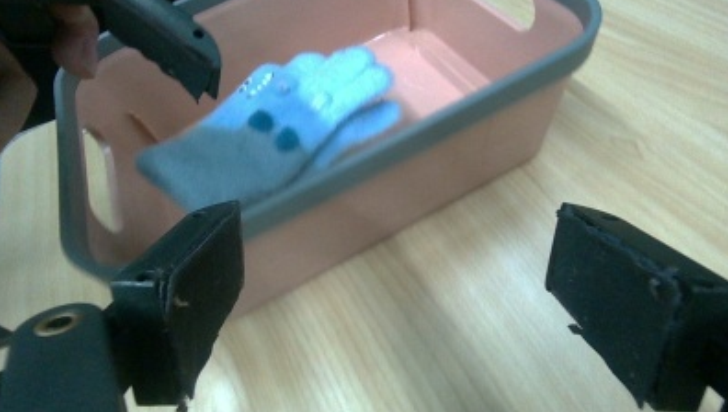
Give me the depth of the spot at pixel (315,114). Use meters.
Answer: 0.215 m.
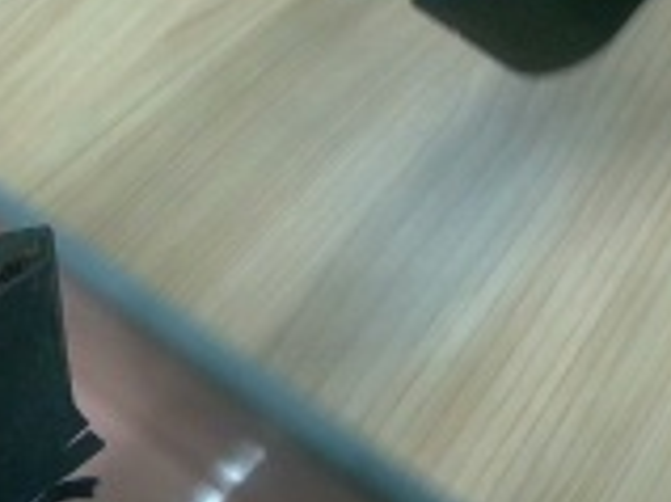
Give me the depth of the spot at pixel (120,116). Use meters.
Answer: 0.290 m.
